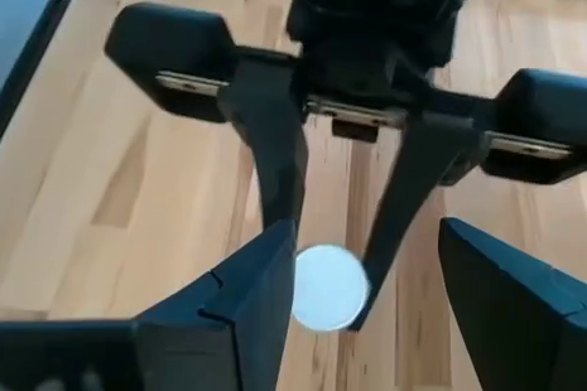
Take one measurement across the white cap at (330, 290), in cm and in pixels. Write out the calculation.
Real span: about 2.5 cm
Endpoints: (328, 330), (334, 245)
Span in the image = sqrt((334 - 328)^2 + (330 - 245)^2) = 85 px
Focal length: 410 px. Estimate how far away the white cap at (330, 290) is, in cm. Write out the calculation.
Distance from the camera = focal length * real span / span in the image = 410 * 2.5 / 85 = 12.1 cm
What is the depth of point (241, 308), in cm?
6.1
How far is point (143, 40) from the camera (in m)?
0.152
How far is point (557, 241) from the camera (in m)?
0.367
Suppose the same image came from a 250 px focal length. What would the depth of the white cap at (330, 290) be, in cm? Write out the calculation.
Distance from the camera = focal length * real span / span in the image = 250 * 2.5 / 85 = 7.4 cm
